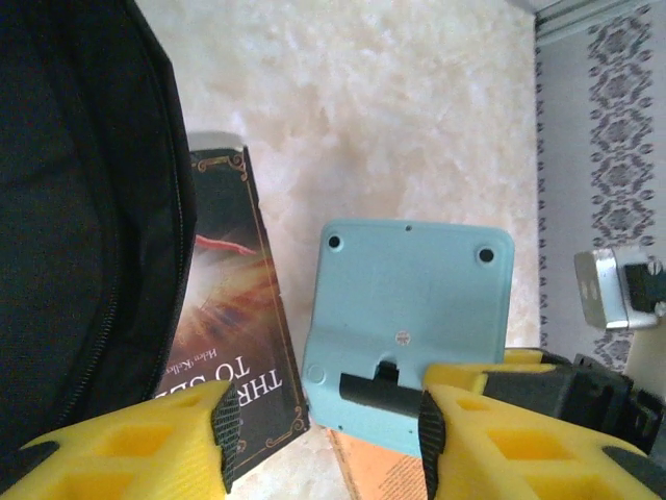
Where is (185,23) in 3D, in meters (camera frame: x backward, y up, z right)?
(-0.254, 0.144, -0.088)

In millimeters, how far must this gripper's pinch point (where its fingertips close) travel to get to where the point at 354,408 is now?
167

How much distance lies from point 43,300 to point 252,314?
0.426 ft

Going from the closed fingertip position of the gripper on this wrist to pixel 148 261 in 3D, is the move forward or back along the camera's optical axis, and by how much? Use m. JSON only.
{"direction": "forward", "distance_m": 0.065}

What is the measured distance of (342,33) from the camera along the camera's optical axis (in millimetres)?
334

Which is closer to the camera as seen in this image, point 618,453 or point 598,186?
point 618,453

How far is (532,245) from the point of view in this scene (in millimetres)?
541

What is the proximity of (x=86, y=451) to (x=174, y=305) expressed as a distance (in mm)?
85

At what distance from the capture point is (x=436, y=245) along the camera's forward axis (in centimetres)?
23.5

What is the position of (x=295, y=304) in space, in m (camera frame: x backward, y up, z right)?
(-0.304, -0.038, -0.023)

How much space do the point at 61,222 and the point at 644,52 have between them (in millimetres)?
676

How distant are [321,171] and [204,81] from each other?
0.105 metres

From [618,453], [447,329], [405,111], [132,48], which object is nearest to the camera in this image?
[618,453]

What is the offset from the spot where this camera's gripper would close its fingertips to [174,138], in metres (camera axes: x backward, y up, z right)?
(-0.057, 0.077, -0.057)

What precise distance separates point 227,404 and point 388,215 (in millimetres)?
299

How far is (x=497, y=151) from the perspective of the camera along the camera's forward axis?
486 mm

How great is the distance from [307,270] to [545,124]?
1.680 ft

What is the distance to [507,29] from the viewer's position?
502 mm

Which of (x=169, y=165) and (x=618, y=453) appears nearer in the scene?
(x=618, y=453)

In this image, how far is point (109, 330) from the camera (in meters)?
0.166

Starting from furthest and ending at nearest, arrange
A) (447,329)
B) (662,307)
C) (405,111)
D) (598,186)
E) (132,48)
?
(598,186), (405,111), (447,329), (662,307), (132,48)

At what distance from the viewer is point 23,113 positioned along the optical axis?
0.159m

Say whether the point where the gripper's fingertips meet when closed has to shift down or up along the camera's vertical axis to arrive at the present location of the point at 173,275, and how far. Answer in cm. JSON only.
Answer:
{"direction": "up", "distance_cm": 2.6}

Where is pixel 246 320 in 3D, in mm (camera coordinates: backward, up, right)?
(-269, -44, -52)

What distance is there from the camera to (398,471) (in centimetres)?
34.4

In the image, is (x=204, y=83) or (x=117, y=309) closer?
(x=117, y=309)

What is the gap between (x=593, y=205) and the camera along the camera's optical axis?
57.5 centimetres
